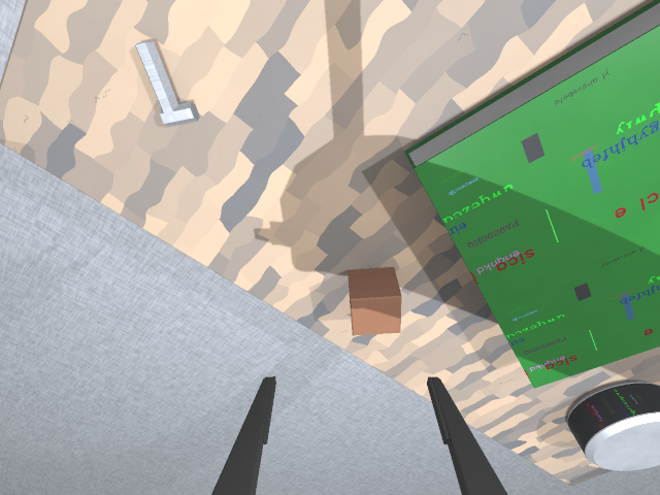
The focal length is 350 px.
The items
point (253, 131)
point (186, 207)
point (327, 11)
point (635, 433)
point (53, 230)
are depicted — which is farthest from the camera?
point (53, 230)

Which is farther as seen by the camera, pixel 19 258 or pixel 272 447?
pixel 272 447

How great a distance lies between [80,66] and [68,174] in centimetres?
6.2

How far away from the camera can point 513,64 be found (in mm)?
166

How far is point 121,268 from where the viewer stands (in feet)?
4.056

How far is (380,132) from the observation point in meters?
0.184

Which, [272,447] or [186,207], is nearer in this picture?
[186,207]

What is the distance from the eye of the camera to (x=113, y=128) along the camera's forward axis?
183 millimetres

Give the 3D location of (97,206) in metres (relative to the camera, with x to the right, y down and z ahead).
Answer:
(-0.745, -0.131, 1.105)

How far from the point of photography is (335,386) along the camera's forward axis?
158.6 cm

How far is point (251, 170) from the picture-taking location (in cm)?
19.5

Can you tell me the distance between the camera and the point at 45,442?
1.863m

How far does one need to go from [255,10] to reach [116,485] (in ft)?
9.239

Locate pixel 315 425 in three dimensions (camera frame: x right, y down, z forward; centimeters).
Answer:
(-7.6, 90.6, 175.7)

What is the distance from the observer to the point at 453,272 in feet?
0.763

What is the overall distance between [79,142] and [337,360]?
4.670 ft

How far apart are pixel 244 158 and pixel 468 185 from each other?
4.69 inches
